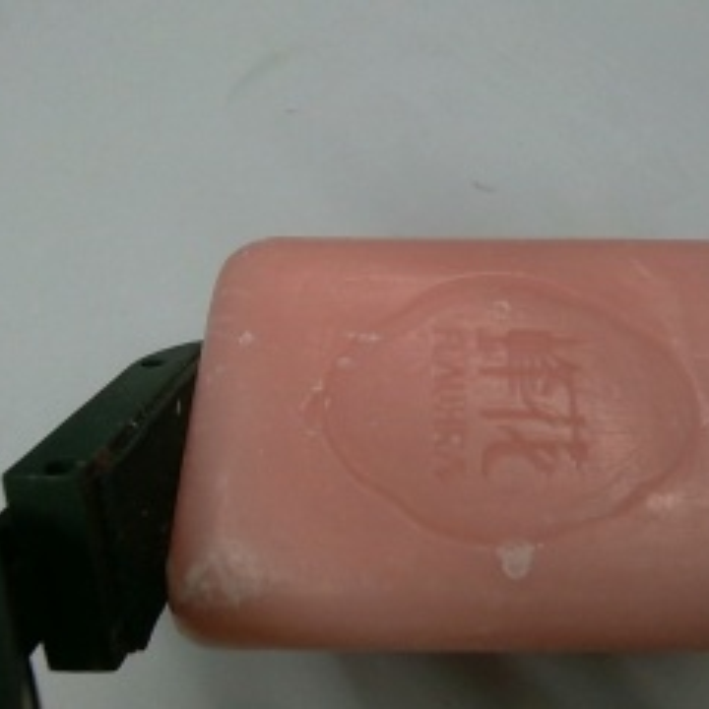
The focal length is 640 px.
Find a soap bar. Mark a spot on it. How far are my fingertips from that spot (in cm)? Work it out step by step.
Where the fingertips would meet: pixel (478, 391), depth ≈ 11.2 cm
Soap bar: pixel (506, 441), depth ≈ 7.2 cm
Forward = object depth − fingertip depth = 7.2 − 11.2 = -4.0 cm
Right of the fingertips ≈ 0.0 cm
Down from the fingertips ≈ 0.3 cm
Distance = √(forward² + right² + down²) = √((-4.0)² + 0.0² + 0.3²) = 4.0 cm
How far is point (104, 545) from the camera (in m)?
0.066
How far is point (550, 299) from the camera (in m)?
0.080
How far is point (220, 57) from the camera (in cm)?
17.3
